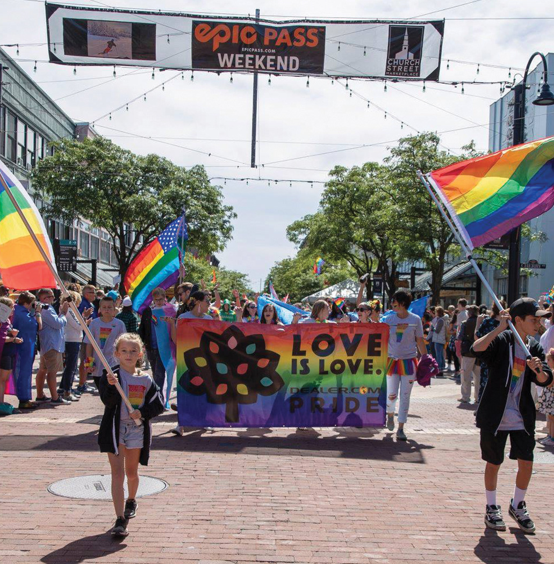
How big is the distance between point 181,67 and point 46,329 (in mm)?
7054

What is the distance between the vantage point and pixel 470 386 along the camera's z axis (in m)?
13.7

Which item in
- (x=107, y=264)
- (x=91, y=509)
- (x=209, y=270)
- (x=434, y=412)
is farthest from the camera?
(x=209, y=270)

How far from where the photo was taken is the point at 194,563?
4.65 metres

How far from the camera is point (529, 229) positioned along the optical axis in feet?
103

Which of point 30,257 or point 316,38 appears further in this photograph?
point 316,38

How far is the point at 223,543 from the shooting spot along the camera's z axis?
507 cm

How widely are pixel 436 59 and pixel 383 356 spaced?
8.84 m

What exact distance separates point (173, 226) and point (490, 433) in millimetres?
9963

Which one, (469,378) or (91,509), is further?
(469,378)

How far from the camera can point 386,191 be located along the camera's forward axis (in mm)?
34741

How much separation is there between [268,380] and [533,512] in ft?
12.6

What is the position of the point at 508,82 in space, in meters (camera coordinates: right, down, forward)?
(5.01, -4.32, 15.99)

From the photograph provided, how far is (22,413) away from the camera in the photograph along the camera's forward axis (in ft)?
35.2

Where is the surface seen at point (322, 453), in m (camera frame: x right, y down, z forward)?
(0.52, 1.95, 8.31)

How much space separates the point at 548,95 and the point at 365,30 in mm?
4112

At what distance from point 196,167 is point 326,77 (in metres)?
18.3

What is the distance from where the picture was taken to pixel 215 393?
9109 mm

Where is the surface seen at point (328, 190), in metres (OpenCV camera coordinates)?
(2.88, -5.19, 41.51)

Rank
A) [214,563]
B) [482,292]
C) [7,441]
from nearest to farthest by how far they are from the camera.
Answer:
[214,563] < [7,441] < [482,292]

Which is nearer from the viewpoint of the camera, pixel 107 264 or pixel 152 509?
pixel 152 509

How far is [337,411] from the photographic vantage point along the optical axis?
9.21 m

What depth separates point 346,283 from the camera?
42.2 metres
